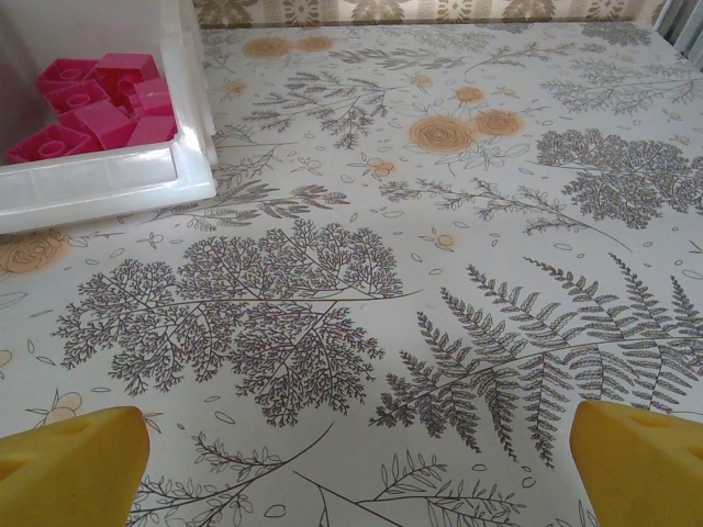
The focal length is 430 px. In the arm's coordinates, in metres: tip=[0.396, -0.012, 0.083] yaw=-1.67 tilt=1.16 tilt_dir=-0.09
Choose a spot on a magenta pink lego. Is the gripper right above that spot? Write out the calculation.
Magenta pink lego: pixel (57, 142)
Going straight down, the gripper lands at: (361, 501)
Gap right in the picture ≈ -0.164 m
Gap up in the picture ≈ 0.170 m
Picture right, in the arm's axes = (cos(yaw), sin(yaw)) = (cos(-1.67), sin(-1.67)) = (-0.099, -0.995)
Picture up, in the arm's axes = (-sin(yaw), cos(yaw)) = (0.995, -0.099)
Move = gap right × picture right + gap up × picture up = -0.164 × (-0.099, -0.995) + 0.170 × (0.995, -0.099) = (0.185, 0.146) m
Goal = tip + move = (0.396, -0.012) + (0.185, 0.146) = (0.581, 0.134) m
Length of the move = √(0.185² + 0.146²) = 0.236 m
Lined up (within 0.02 m)? 0.236 ≥ 0.02, so no
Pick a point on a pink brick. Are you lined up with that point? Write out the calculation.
Pink brick: pixel (152, 129)
Going straight down, the gripper lands at: (361, 501)
Gap right in the picture ≈ -0.108 m
Gap up in the picture ≈ 0.168 m
Picture right, in the arm's axes = (cos(yaw), sin(yaw)) = (cos(-1.67), sin(-1.67)) = (-0.099, -0.995)
Picture up, in the arm's axes = (-sin(yaw), cos(yaw)) = (0.995, -0.099)
Move = gap right × picture right + gap up × picture up = -0.108 × (-0.099, -0.995) + 0.168 × (0.995, -0.099) = (0.178, 0.091) m
Goal = tip + move = (0.396, -0.012) + (0.178, 0.091) = (0.574, 0.079) m
Length of the move = √(0.178² + 0.091²) = 0.200 m
Lined up (within 0.02 m)? 0.200 ≥ 0.02, so no
